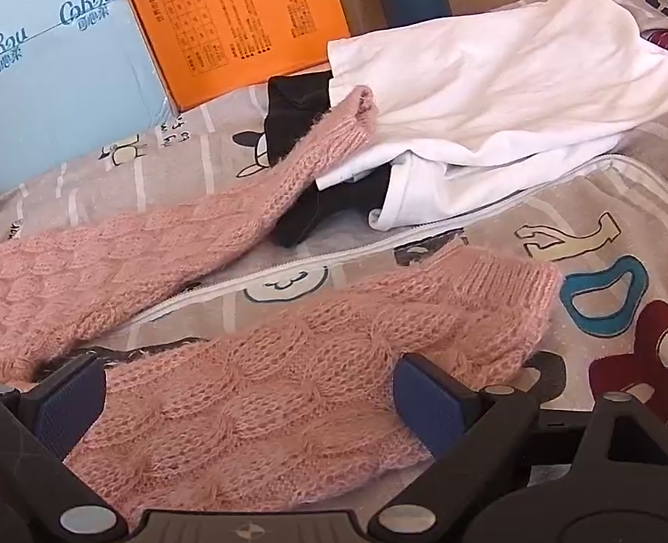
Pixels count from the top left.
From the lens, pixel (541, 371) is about 140 mm away.
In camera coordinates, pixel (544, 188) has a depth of 226 mm.
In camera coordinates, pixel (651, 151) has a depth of 207 mm.
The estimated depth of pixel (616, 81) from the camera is 252 mm.
